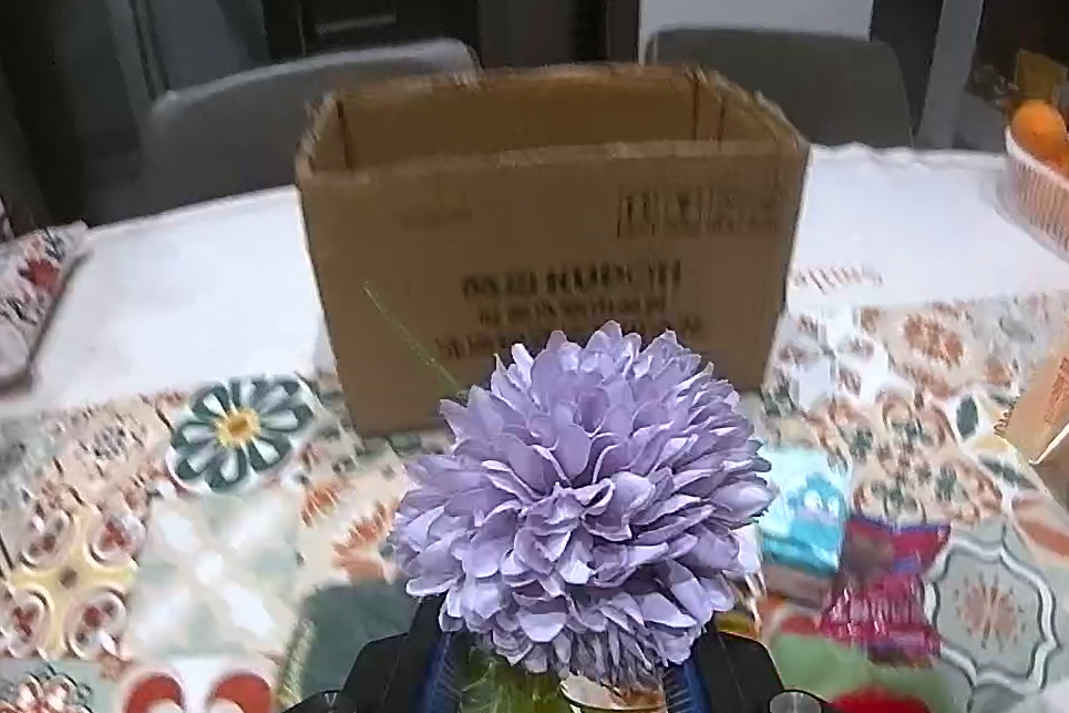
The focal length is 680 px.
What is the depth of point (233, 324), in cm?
44.2
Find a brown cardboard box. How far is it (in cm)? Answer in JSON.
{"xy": [497, 209], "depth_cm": 27.4}
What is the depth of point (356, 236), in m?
0.271
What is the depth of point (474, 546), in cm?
8.7
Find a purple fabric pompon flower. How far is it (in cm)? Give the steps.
Position in the image: (596, 485)
Edges: (451, 428), (744, 575)
Span in pixels = sqrt((744 - 451)**2 + (575 - 428)**2) = 328 px
Real span ~ 4.6 cm
Distance from the camera = focal length * real span / span in pixels = 680 * 4.6 / 328 = 9.5 cm
